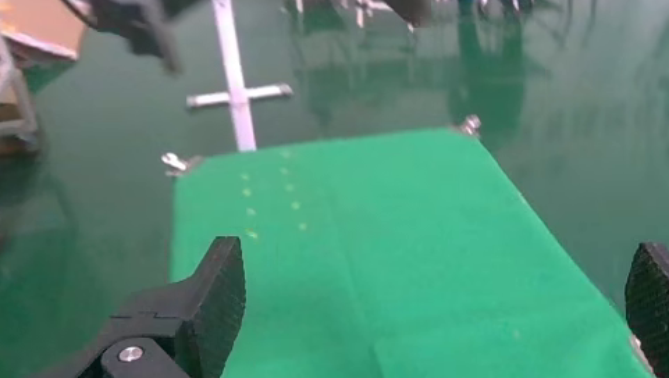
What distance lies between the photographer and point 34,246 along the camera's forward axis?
1866 millimetres

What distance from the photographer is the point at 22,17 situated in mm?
2935

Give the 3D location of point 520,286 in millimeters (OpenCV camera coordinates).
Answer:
(257, 135, 809)

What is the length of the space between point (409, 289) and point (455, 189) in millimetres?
247

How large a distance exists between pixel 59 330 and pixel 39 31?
6.168 ft

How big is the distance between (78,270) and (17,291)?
0.156 m

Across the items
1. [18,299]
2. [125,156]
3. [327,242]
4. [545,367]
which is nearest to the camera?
[545,367]

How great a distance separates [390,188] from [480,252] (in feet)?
0.743

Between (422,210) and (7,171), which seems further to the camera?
(7,171)

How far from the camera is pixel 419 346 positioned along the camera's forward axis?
0.750 metres

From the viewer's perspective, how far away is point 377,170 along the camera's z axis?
1.096 m

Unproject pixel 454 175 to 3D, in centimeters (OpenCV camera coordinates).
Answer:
(21.1, -2.3, 105.3)

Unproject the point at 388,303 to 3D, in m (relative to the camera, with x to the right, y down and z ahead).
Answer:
(0.075, 0.157, 0.820)

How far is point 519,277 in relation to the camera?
0.824 m

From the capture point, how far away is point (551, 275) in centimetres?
81.8

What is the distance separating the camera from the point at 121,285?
166.9cm

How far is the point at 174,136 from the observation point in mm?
2370

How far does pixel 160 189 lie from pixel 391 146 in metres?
1.127

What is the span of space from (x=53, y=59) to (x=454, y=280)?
2734 millimetres

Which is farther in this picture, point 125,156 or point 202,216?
point 125,156

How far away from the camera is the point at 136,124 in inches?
97.78

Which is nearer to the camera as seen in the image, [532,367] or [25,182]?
[532,367]

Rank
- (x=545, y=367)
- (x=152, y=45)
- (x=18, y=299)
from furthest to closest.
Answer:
(x=18, y=299) > (x=545, y=367) > (x=152, y=45)
